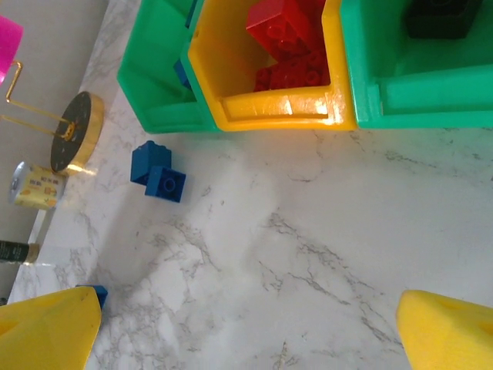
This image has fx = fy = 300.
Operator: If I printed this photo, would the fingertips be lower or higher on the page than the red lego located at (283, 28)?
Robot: Lower.
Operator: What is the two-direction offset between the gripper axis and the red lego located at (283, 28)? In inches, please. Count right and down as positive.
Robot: [1, -3]
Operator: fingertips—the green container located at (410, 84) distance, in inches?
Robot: 5
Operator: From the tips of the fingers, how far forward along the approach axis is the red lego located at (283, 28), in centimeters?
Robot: 17
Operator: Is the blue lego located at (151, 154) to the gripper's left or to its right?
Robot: left
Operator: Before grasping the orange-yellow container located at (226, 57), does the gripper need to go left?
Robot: Yes.
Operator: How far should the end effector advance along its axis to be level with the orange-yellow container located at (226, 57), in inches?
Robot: 8
